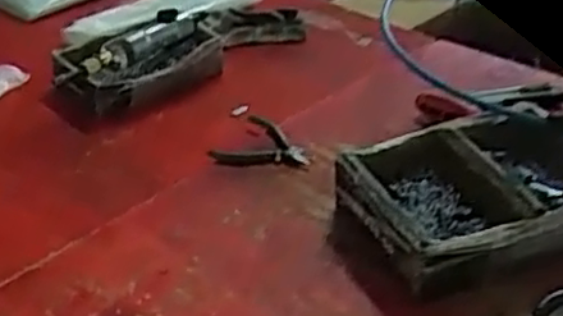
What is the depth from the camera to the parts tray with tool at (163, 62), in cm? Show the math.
Edges: (61, 93), (295, 9)
Real size parallel to the image plane ≈ 34.4 cm
Size in the image = sqrt((295 - 61)^2 + (93 - 9)^2) = 249 px
Focal length ≈ 910 px
Distance from the camera = focal length * real size / size in the image = 910 * 34.4 / 249 = 125.7 cm
